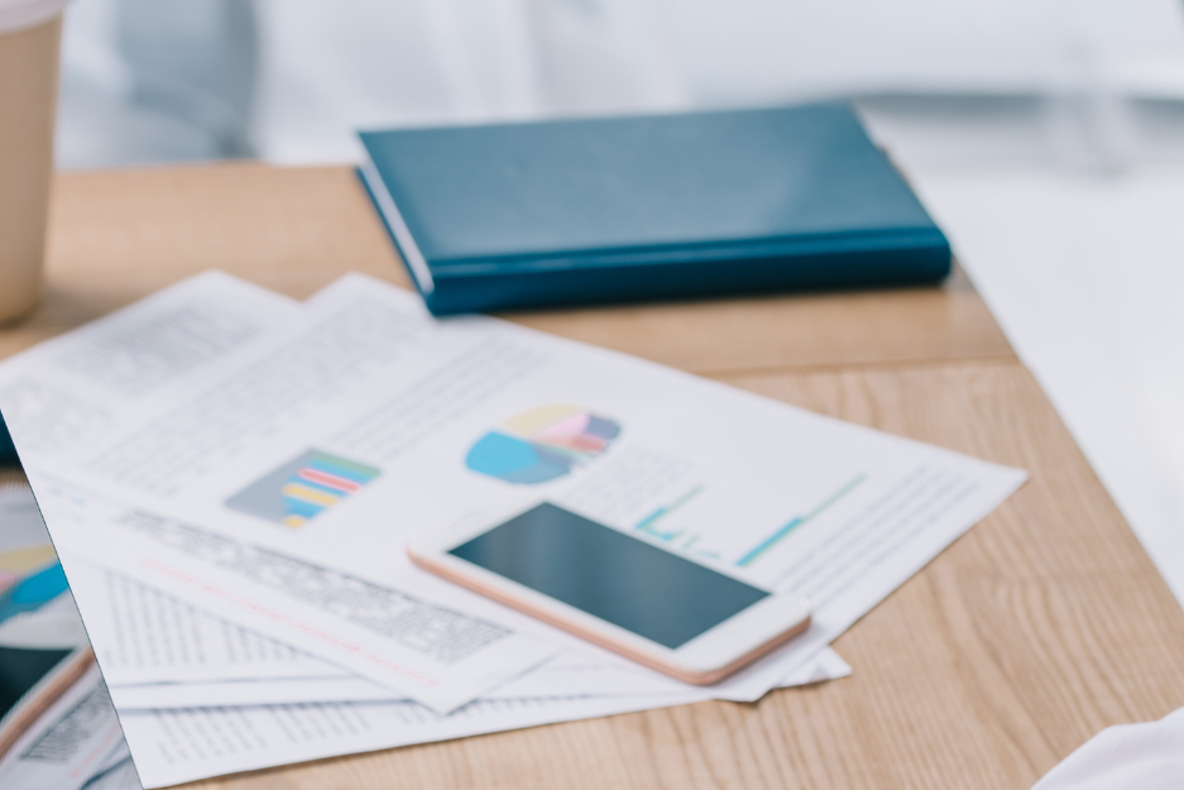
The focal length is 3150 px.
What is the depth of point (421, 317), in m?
1.243
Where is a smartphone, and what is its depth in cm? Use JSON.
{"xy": [617, 589], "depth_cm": 106.9}
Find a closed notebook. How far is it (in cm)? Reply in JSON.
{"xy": [648, 209], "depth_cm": 128.2}
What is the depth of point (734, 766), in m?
0.995
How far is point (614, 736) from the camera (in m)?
1.007
